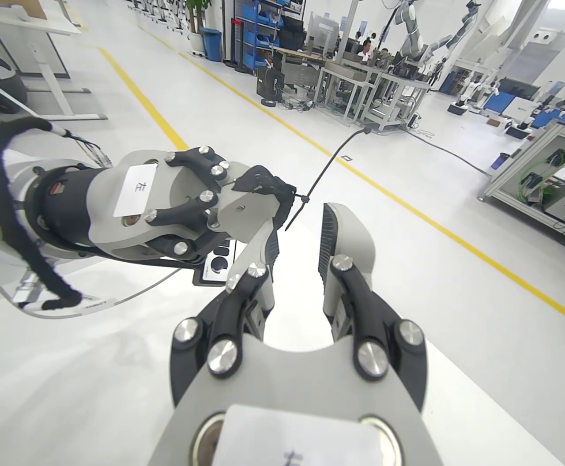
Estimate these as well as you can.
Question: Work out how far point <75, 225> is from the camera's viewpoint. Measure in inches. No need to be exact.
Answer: Roughly 5 inches

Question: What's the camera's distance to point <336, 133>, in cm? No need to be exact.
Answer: Roughly 310 centimeters

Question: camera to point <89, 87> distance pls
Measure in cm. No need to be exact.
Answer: Roughly 221 centimeters

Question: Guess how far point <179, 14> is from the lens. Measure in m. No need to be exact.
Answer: Roughly 4.57 meters

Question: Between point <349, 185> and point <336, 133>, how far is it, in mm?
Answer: Roughly 1410 millimeters

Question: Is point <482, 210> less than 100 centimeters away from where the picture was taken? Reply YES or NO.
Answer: NO

